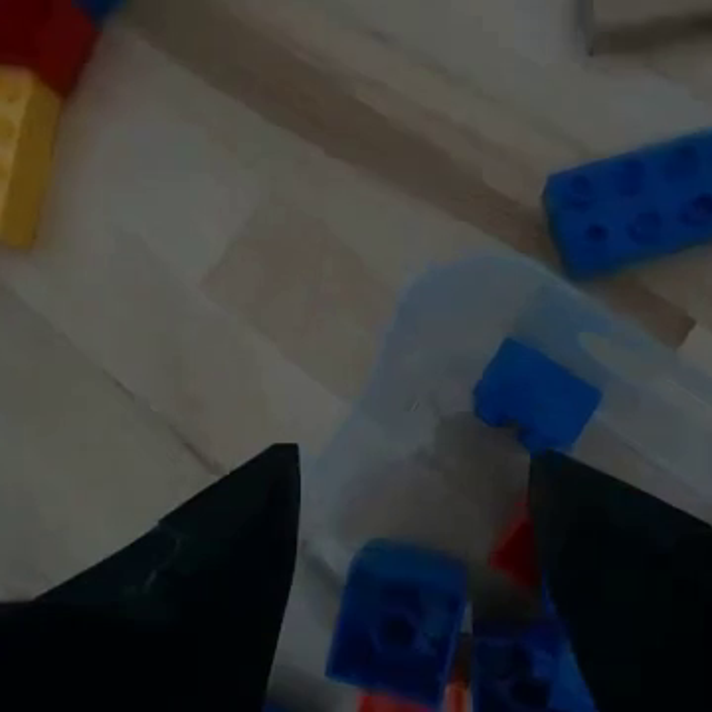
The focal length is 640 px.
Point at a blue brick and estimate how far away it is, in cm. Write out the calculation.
Pixel: (529, 394)
Endpoints: (484, 369), (579, 430)
Span in the image = sqrt((579 - 484)^2 + (430 - 369)^2) = 113 px
Physical span ≈ 3.1 cm
Depth = focal length * physical span / span in the image = 640 * 3.1 / 113 = 17.6 cm
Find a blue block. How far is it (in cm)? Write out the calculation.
Pixel: (675, 196)
Endpoints: (647, 149), (675, 250)
Span in the image = sqrt((675 - 647)^2 + (250 - 149)^2) = 105 px
Physical span ≈ 3.3 cm
Depth = focal length * physical span / span in the image = 640 * 3.3 / 105 = 20.1 cm
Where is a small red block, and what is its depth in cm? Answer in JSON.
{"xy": [36, 36], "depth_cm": 23.7}
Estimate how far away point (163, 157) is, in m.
0.249
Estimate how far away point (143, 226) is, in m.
0.248
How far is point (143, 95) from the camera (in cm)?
25.3
